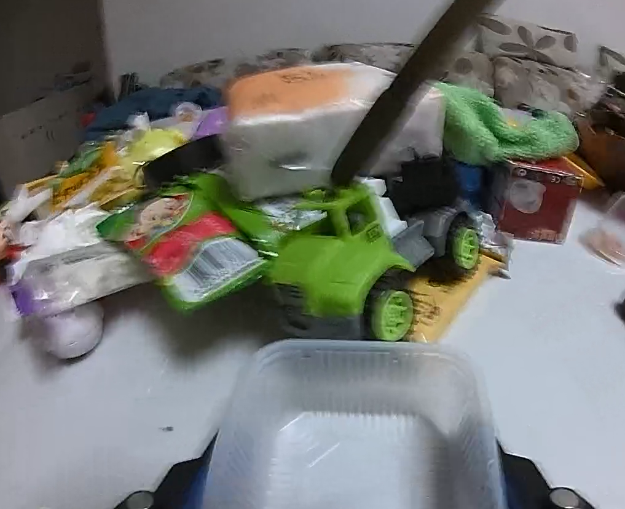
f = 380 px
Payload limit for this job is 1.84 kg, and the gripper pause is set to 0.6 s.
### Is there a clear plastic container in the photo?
Yes, there is.

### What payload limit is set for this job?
1.84 kg

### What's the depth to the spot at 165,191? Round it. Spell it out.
Eighteen centimetres

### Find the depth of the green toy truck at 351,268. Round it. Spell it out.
Twelve centimetres

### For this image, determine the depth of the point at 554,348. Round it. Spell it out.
Fourteen centimetres

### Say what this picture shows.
It shows a pile of toys, packages and other household items on a white surface, with an empty clear plastic container in front.

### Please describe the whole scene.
A white surface is covered with a cluttered pile of items, including a green toy truck, colorful packages, a large plastic-wrapped pack and a green fuzzy cloth. A clear plastic container sits in front, at the bottom of the view. Patterned cushions are lined up along the wall in the background.

